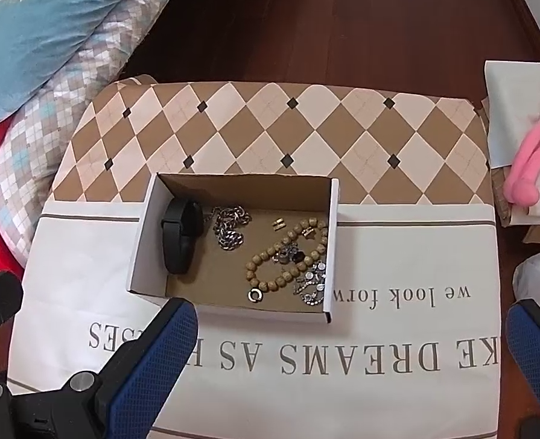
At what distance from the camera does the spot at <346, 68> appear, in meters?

1.070

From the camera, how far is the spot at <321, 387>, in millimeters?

328

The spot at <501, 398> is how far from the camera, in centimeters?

64.7

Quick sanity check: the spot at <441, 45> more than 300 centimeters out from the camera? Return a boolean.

false

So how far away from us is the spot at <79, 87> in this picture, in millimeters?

557

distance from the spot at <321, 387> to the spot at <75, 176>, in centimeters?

41.6

